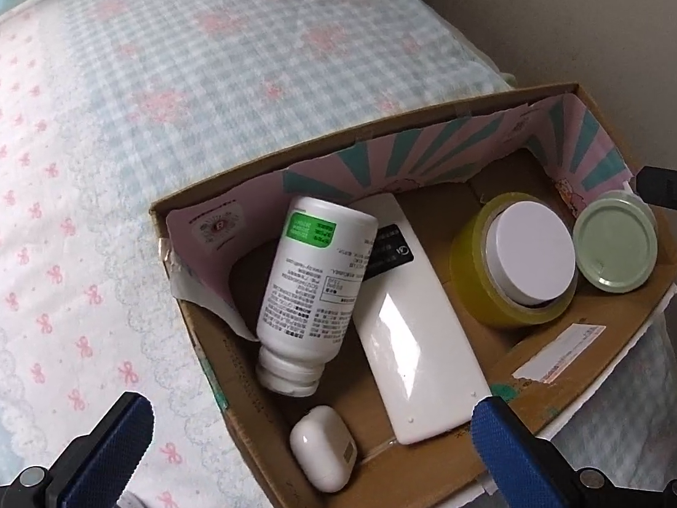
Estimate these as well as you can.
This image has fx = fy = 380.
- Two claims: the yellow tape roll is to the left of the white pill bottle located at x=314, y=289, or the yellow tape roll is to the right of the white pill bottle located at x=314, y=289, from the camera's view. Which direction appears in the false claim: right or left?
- Left.
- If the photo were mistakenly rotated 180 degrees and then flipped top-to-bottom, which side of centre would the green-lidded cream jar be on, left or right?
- Left.
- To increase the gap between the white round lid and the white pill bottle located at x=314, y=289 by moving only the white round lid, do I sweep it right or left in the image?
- Right.
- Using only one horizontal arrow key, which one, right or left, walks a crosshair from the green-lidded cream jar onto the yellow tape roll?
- Left.
